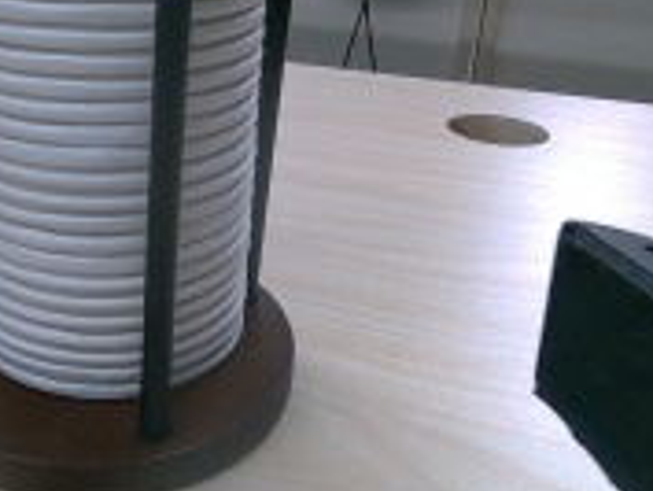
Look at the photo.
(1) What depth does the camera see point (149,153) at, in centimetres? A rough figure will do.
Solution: about 15 cm
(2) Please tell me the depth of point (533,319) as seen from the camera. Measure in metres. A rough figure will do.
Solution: about 0.27 m
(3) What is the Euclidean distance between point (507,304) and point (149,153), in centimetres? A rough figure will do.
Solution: about 16 cm
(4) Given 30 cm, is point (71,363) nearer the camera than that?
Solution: yes
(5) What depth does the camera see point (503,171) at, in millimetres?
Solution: about 384 mm
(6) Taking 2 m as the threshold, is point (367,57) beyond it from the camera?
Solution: no
